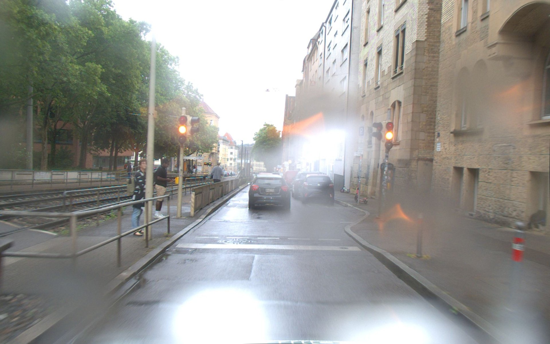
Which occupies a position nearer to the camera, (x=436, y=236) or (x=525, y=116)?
(x=436, y=236)

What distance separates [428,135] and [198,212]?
11.5 metres

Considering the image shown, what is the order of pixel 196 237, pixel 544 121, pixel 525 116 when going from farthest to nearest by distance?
pixel 525 116 → pixel 544 121 → pixel 196 237

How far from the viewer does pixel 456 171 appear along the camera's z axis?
16.1 metres

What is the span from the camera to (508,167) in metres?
12.5

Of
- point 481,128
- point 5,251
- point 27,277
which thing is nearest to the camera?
point 5,251

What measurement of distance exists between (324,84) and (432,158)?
33.2m

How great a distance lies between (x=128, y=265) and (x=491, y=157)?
1103 cm

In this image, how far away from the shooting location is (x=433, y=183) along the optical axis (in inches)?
701

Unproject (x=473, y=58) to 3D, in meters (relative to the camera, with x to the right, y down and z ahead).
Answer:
(6.28, -3.44, 15.02)

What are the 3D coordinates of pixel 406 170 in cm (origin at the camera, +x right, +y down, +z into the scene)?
(585, 5, 2124)

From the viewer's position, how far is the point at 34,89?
34440 mm

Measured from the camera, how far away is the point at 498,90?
43.5 feet

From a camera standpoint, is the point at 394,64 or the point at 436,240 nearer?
the point at 436,240

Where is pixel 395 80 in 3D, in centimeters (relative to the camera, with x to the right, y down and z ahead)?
(599, -432, 2380)

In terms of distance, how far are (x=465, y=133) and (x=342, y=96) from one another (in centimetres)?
2522

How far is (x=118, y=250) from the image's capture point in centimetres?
742

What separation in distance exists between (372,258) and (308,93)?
6203cm

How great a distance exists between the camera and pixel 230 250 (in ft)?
26.7

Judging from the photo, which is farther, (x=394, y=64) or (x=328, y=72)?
(x=328, y=72)

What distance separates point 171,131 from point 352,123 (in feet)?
91.8

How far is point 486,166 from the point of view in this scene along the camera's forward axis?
13676mm

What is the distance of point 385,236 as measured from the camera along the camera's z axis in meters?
9.79
